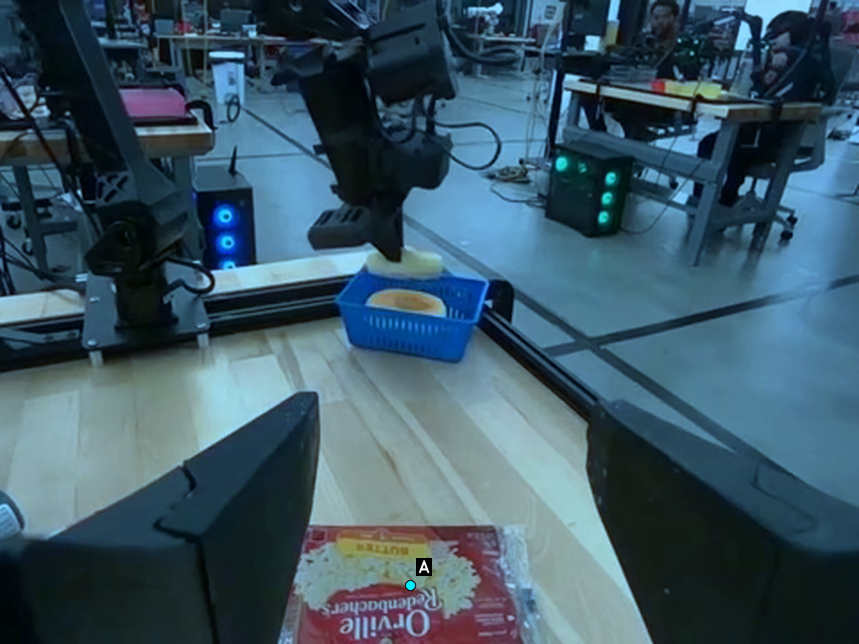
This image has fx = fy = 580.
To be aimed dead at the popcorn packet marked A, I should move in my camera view down.
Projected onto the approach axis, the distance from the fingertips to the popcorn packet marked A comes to 19 cm.
